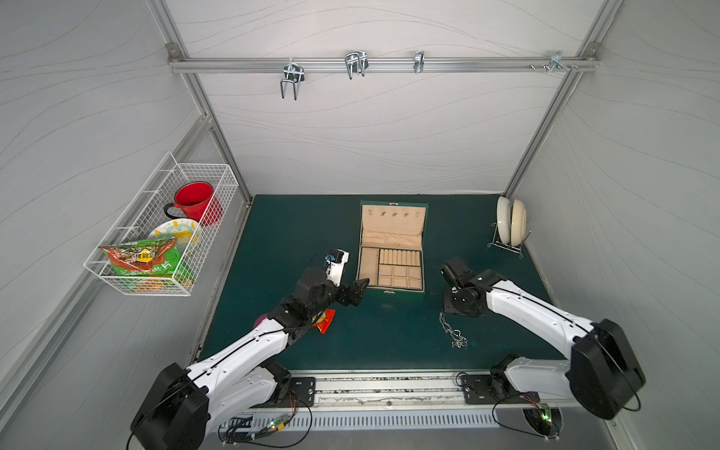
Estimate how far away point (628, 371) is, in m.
0.431
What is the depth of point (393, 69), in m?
0.805
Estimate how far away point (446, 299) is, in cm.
77.9
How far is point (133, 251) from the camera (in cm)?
54.5
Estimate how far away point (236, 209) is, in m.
1.212
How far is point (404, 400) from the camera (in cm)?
74.2
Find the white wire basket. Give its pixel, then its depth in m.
(157, 244), 0.566 m
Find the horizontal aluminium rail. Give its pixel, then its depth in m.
(362, 64), 0.754 m
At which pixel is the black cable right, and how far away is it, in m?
(498, 413), 0.723 m
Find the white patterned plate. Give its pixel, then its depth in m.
(185, 231), 0.685 m
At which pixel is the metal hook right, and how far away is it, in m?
(556, 59), 0.780 m
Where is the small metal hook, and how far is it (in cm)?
(419, 61), 80.5 cm
